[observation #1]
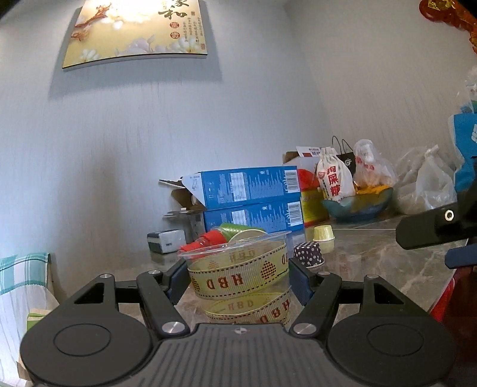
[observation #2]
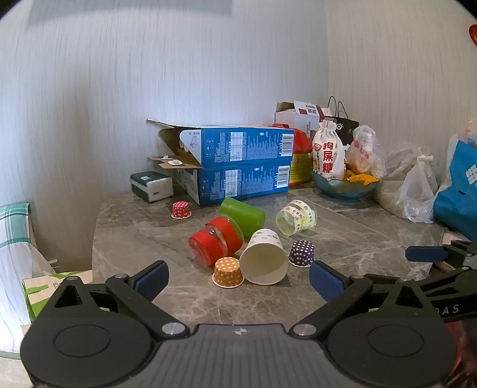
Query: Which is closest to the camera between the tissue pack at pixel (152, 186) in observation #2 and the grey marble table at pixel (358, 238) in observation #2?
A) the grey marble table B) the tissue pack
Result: A)
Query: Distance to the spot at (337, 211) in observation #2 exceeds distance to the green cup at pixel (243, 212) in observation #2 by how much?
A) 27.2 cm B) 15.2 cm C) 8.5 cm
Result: B)
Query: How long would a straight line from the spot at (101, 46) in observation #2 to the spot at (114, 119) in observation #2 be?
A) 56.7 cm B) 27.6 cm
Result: B)
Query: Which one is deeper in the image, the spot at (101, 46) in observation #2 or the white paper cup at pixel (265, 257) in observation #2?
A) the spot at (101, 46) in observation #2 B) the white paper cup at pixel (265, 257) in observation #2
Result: A)
